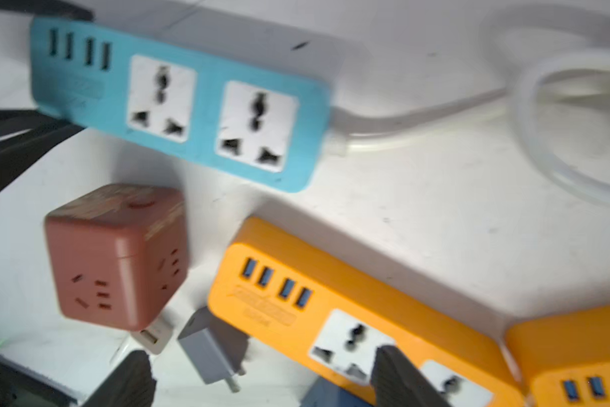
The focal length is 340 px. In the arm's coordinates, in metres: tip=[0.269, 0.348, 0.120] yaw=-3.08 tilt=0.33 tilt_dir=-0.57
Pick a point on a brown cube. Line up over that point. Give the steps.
Brown cube: at (112, 256)
Going straight down, the gripper lands at: (313, 221)
Gap right in the picture ≈ -0.088 m
Gap up in the picture ≈ -0.004 m
Picture right, in the arm's axes = (cos(yaw), sin(yaw)) = (cos(-3.08), sin(-3.08)) = (-0.998, -0.062)
Picture up, in the arm's axes = (-sin(yaw), cos(yaw)) = (0.062, -0.998)
Move = gap right * picture right + gap up * picture up = -0.088 * (-0.998, -0.062) + (-0.004) * (0.062, -0.998) = (0.088, 0.009) m
New position = tip + move = (0.269, 0.348) + (0.088, 0.009) = (0.357, 0.357) m
Distance to move = sqrt(0.088^2 + 0.009^2) = 0.088 m
Lined up before the move (within 0.02 m)? 0.088 >= 0.02, so no
